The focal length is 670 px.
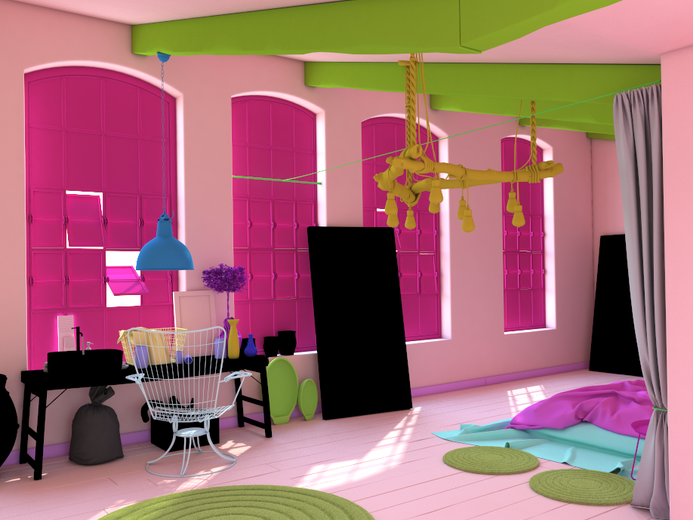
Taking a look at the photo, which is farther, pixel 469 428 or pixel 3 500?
pixel 469 428

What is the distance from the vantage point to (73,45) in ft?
20.9

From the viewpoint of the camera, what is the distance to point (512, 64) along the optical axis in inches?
211

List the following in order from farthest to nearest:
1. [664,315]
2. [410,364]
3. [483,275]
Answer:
[483,275] > [410,364] > [664,315]

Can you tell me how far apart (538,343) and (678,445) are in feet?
21.1

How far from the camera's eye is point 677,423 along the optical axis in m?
3.93

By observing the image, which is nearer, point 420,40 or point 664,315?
point 420,40

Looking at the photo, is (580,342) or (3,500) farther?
(580,342)

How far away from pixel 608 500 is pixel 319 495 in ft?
6.64

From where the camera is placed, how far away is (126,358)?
21.1ft

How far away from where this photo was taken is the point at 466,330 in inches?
369

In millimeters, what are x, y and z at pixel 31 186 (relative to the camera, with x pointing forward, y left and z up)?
(6310, 2942, 690)

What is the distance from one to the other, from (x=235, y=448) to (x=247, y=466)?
62 cm

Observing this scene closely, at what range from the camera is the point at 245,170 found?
7.64 metres

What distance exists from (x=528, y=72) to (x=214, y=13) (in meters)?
2.45

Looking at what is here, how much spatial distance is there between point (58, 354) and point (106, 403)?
2.75 feet

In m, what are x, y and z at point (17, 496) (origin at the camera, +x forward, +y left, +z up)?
(5.06, 2.47, -1.78)

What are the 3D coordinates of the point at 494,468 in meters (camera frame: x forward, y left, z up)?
(5.42, -1.21, -1.70)

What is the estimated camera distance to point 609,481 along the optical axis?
5.02 metres

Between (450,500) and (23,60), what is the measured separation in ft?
17.2

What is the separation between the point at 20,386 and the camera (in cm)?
601

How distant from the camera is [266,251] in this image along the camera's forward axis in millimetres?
7749

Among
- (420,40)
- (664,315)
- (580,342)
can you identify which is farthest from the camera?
(580,342)
